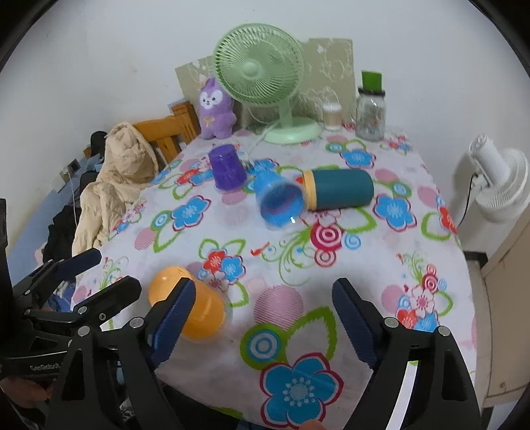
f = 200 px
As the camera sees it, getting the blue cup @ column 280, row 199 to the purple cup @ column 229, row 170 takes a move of 3.7 in left, 2.3 in up and 1.1 in forward.
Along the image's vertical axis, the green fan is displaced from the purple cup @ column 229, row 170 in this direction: up.
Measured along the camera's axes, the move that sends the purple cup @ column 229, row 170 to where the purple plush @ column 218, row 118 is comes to 3.1 in left, 9.3 in up and 7.8 in forward.
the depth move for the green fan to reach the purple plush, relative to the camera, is farther
